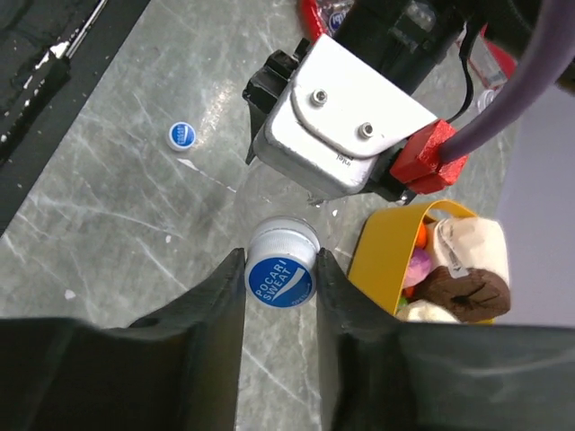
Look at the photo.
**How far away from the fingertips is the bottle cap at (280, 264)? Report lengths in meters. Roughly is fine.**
Close to 0.02 m.

